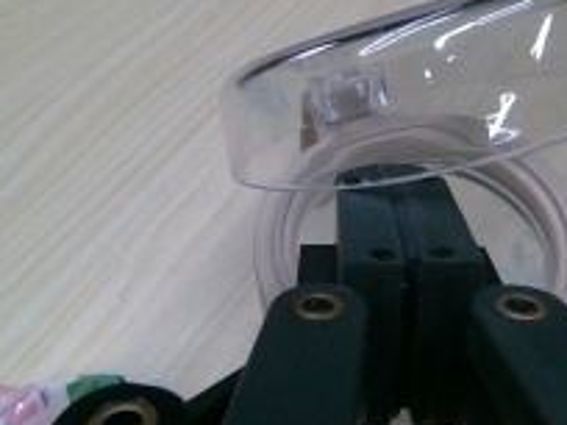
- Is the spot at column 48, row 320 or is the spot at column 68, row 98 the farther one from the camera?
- The spot at column 68, row 98.
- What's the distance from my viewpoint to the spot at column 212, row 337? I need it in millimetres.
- About 228 millimetres.
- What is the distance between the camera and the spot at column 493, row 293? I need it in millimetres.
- About 76 millimetres.
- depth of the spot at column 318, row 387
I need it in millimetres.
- About 60 millimetres.
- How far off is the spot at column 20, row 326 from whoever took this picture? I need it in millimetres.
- About 238 millimetres.
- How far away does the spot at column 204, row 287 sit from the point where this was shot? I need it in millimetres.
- About 241 millimetres.
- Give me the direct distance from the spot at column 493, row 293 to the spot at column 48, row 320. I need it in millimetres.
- About 202 millimetres.
